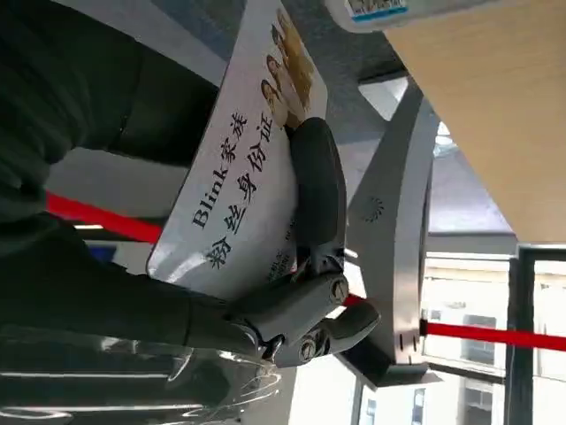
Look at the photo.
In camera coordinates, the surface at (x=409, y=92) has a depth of 133.2 cm.
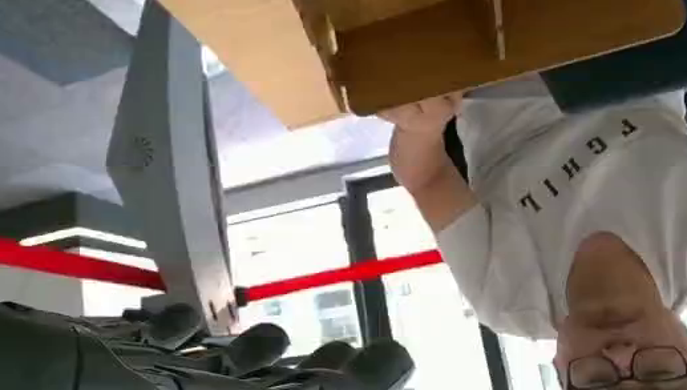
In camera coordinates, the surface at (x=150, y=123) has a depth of 139.9 cm.
